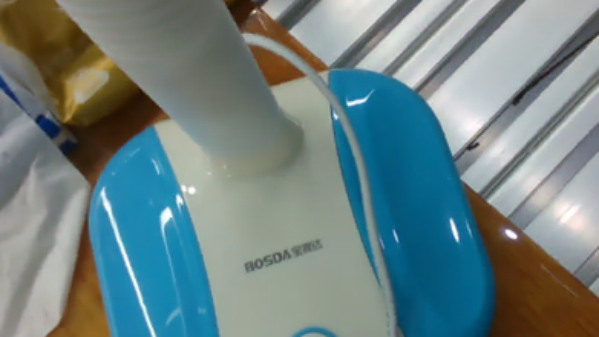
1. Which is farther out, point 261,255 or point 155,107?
point 155,107
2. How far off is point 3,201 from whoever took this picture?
33.9 centimeters
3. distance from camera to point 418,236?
29.9 centimeters
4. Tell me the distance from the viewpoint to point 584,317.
30.6 centimeters
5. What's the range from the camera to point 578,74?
34.0 centimeters
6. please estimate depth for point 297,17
36.9 centimeters
